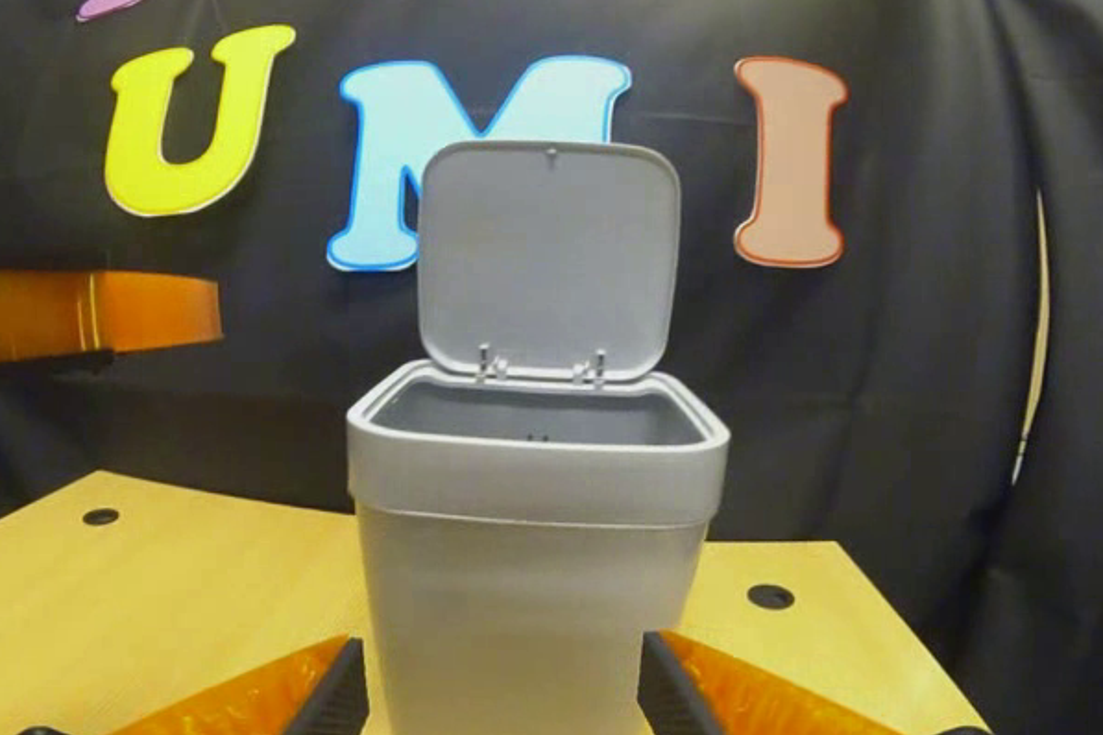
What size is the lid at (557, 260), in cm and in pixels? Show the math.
Physical size ≈ 19.2 cm
Endpoints: (420, 256), (675, 264)
Apparent size = sqrt((675 - 420)^2 + (264 - 256)^2) = 255 px
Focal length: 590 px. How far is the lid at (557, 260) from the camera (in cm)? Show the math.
Distance from the camera = focal length * physical size / apparent size = 590 * 19.2 / 255 = 44.4 cm
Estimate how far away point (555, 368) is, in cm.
45.6
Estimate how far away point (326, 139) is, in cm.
63.5
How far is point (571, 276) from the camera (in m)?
0.428
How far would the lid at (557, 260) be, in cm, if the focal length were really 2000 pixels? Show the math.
Distance from the camera = focal length * physical size / apparent size = 2000 * 19.2 / 255 = 150.6 cm
